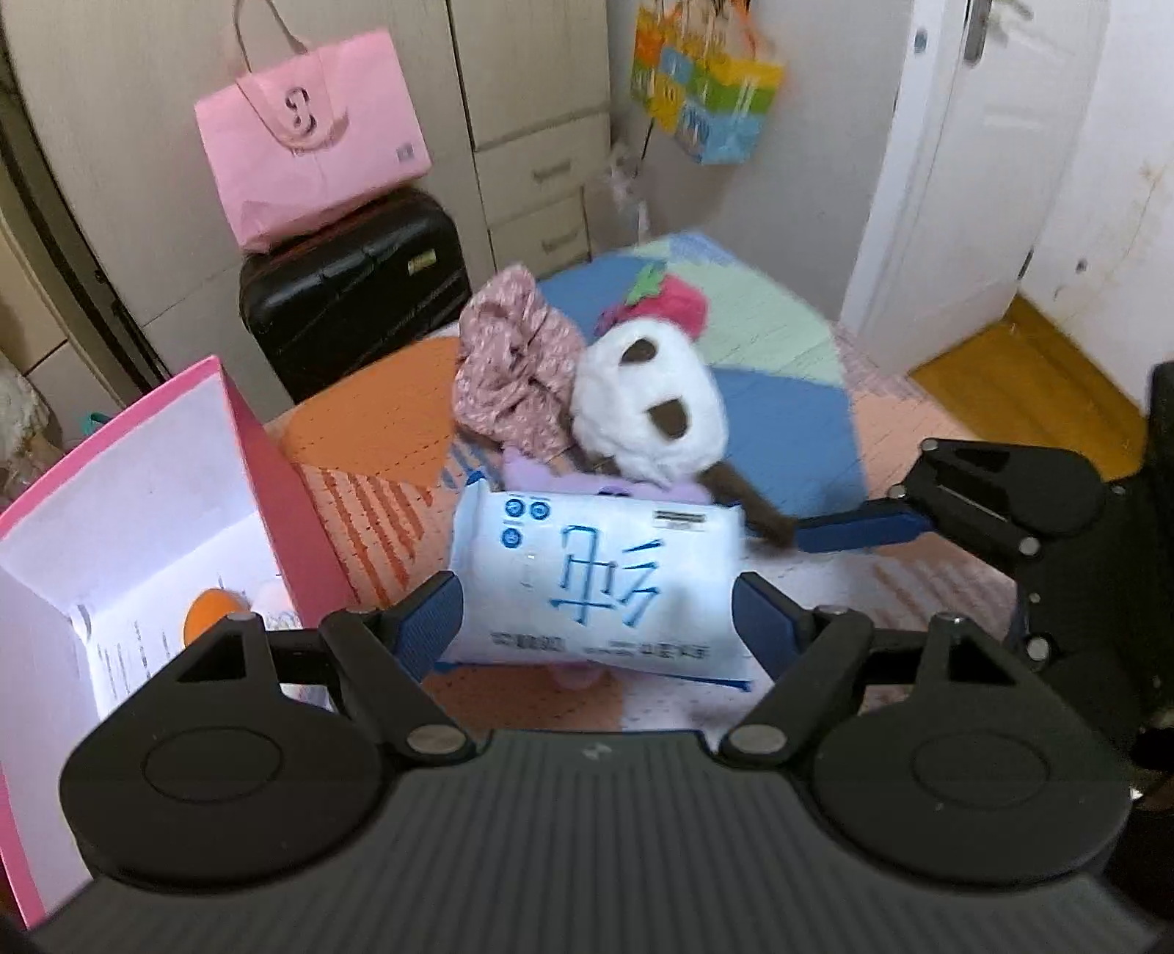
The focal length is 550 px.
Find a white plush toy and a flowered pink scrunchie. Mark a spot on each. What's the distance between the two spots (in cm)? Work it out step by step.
White plush toy: at (646, 402), depth ~ 24.6 cm
Flowered pink scrunchie: at (519, 352), depth ~ 30.5 cm
Difference in the image plane ~ 7.3 cm
Depth difference = 30.5 - 24.6 = 5.9 cm
Distance = sqrt(difference in the image plane**2 + depth difference**2) = sqrt(7.3**2 + 5.9**2) = 9.4 cm
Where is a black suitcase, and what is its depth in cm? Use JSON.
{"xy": [352, 293], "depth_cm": 72.3}
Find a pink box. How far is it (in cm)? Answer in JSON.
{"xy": [177, 501], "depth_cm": 24.0}
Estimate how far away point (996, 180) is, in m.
0.770
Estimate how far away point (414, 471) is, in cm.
30.5
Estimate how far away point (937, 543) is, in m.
0.261
